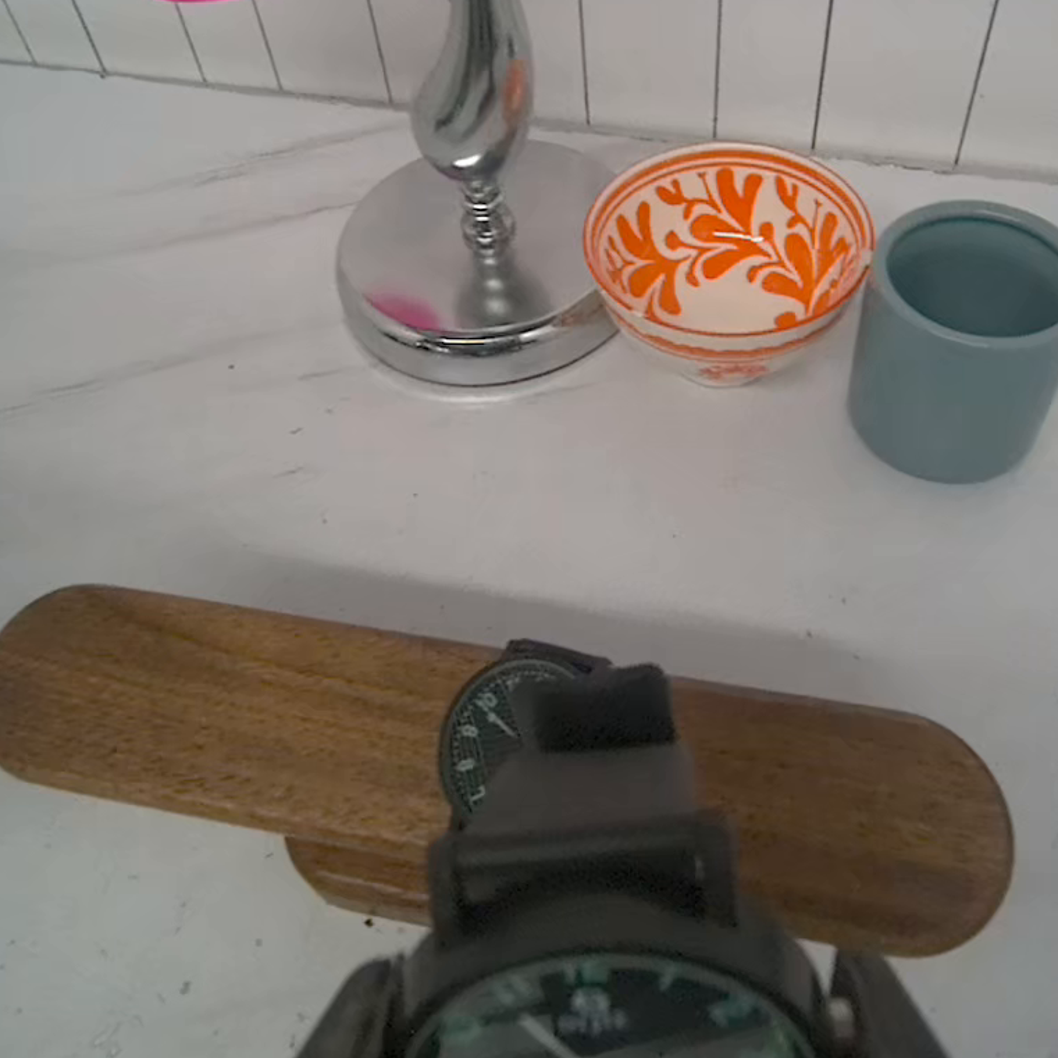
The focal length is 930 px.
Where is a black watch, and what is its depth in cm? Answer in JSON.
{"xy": [617, 1047], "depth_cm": 7.9}
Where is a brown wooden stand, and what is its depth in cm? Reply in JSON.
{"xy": [248, 716], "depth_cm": 23.3}
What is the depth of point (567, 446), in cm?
38.9
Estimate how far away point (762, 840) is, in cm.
20.6
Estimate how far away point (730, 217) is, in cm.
41.6
